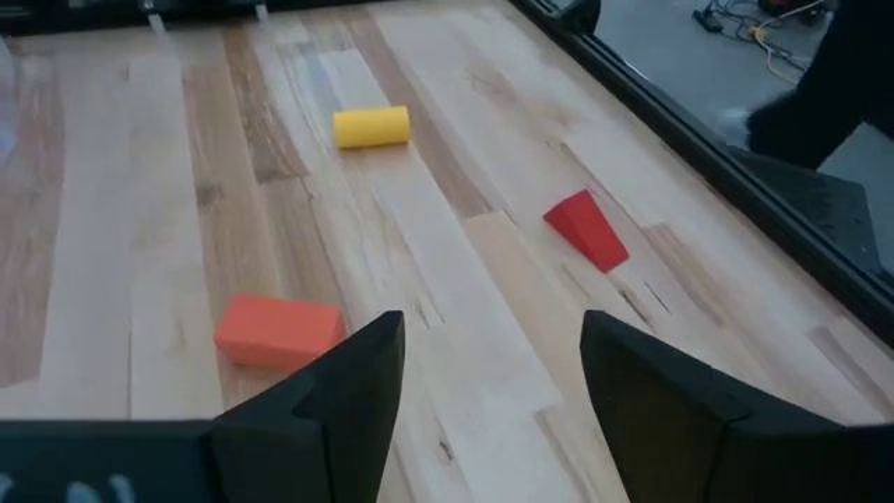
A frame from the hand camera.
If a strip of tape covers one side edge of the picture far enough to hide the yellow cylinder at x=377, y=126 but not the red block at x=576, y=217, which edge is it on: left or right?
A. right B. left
B
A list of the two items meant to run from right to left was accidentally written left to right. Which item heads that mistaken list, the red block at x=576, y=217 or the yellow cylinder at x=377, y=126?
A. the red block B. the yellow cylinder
B
